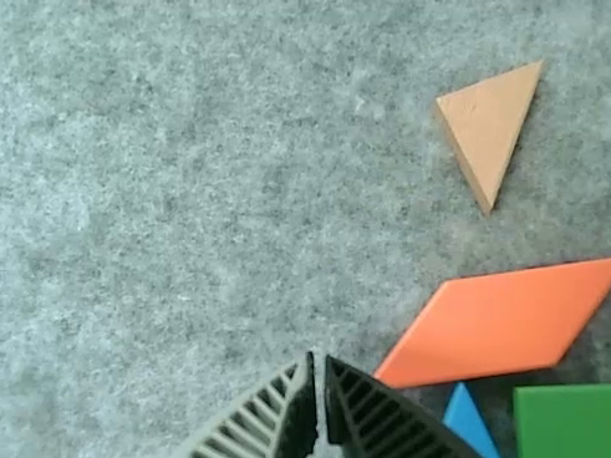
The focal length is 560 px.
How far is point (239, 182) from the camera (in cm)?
16.1
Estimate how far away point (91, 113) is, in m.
0.169
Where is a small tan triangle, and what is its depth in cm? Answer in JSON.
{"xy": [483, 115], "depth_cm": 16.0}
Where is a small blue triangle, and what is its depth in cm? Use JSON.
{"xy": [462, 417], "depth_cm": 13.7}
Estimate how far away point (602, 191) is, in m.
0.154
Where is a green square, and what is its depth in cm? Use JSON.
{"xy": [594, 442], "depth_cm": 13.5}
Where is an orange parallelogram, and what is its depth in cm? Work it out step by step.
Position in the image: (512, 322)
Edges: (496, 274), (509, 372)
Apparent span = sqrt((509 - 496)^2 + (372 - 274)^2) = 99 px
Actual span ≈ 2.6 cm
Depth = focal length * actual span / apparent span = 560 * 2.6 / 99 = 14.7 cm
